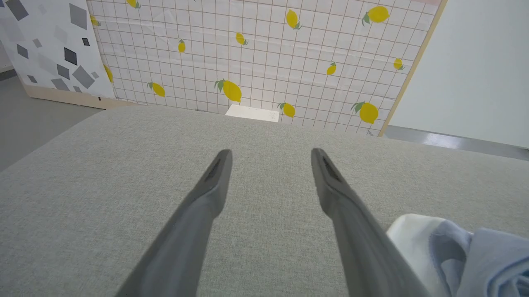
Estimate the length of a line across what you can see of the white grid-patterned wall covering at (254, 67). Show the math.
Physical size ~ 127.0 cm
Edges: (109, 67), (410, 67)
Apparent size = 410 - 109 = 301 px
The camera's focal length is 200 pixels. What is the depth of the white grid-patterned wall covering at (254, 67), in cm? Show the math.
Distance = focal length * physical size / apparent size = 200 * 127.0 / 301 = 84.4 cm
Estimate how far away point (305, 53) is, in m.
0.762
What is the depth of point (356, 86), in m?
0.806
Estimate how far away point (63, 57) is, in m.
0.893
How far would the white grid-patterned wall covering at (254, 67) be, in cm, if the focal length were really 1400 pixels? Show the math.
Distance = focal length * physical size / apparent size = 1400 * 127.0 / 301 = 590.7 cm
